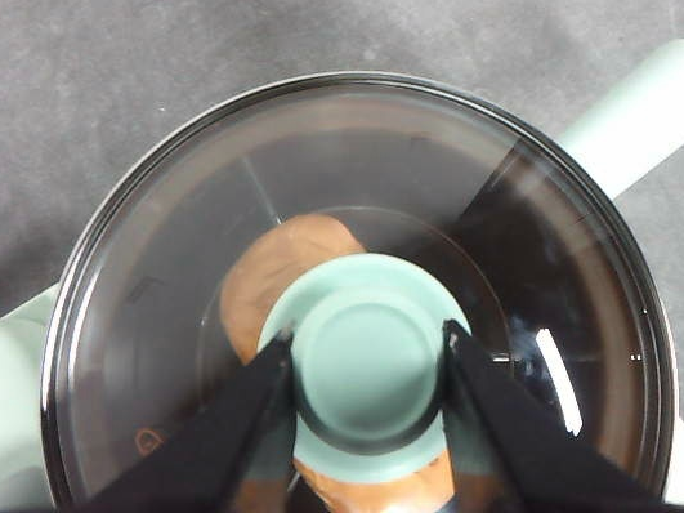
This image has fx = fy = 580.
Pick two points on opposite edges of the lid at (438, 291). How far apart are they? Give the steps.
Real size ≈ 15.4 cm
Edges: (61, 291), (655, 291)
Apparent size = 655 − 61 = 594 px
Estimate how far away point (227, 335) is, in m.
0.178
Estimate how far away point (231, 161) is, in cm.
17.7
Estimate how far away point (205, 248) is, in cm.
17.8
